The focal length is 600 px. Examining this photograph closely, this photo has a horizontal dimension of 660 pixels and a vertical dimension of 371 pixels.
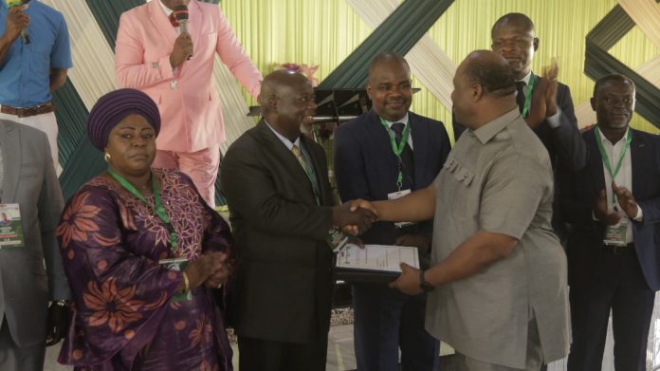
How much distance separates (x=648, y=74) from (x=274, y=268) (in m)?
8.18

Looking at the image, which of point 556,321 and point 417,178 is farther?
point 417,178

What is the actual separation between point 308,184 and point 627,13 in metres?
7.85

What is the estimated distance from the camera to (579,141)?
2.80 meters

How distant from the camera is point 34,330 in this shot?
81.1 inches

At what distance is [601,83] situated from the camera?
3.14 m

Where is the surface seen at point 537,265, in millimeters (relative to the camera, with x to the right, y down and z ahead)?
(712, 274, 2051)

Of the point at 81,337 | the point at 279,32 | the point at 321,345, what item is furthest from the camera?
the point at 279,32

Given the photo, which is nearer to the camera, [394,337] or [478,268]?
[478,268]

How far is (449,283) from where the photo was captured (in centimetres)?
219

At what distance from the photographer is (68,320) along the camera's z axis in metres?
2.05

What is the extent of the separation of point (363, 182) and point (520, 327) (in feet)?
3.25

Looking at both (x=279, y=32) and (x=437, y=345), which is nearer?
(x=437, y=345)

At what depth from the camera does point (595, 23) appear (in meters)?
8.30

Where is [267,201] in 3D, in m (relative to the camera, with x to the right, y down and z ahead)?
(-0.23, 0.06, 2.25)

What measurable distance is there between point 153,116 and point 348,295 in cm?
262

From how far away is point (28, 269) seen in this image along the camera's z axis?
206 centimetres

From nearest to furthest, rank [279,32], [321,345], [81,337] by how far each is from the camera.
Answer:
1. [81,337]
2. [321,345]
3. [279,32]

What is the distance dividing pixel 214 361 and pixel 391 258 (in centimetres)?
77

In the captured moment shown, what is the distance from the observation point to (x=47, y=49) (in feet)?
12.0

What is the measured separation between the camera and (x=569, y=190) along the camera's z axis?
10.3 ft

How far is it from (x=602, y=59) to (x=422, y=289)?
743 centimetres

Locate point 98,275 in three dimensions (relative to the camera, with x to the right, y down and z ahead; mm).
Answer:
(-733, 285, 1887)
